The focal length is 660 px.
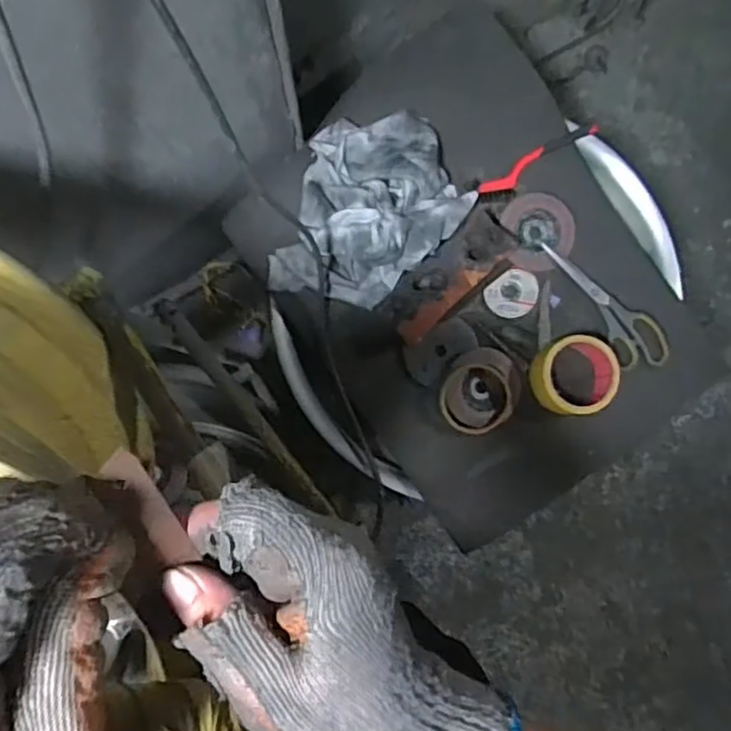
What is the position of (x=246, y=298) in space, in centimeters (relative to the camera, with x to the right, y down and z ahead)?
(-20.1, -11.2, 111.7)

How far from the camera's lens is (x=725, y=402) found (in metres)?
1.11

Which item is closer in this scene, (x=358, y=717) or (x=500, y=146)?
(x=358, y=717)

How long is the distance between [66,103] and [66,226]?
0.20 meters

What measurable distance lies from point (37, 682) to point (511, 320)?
2.182ft

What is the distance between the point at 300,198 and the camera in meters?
0.75

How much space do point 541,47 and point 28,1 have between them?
36.57 inches

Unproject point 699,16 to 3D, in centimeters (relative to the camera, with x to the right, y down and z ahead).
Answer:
(59.4, -62.0, 118.0)

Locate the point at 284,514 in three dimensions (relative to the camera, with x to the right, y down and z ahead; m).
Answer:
(-0.029, 0.054, 0.241)

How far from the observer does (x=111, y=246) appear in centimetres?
85.2

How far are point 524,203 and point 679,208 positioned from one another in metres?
0.54

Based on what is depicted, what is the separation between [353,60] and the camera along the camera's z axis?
89.9cm

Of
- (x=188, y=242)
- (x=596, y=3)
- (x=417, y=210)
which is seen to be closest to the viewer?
(x=417, y=210)

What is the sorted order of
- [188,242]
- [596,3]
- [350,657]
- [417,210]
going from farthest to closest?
[596,3]
[188,242]
[417,210]
[350,657]

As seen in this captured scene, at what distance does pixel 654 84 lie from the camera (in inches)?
46.60

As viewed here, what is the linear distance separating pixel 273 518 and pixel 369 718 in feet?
0.26

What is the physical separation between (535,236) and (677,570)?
0.67 meters

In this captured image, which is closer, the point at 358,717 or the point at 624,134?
the point at 358,717

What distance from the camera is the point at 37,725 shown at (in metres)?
0.18

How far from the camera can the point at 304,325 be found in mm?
780

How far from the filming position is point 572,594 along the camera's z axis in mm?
1110

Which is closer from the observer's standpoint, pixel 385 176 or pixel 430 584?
pixel 385 176

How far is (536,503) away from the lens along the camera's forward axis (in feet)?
2.44
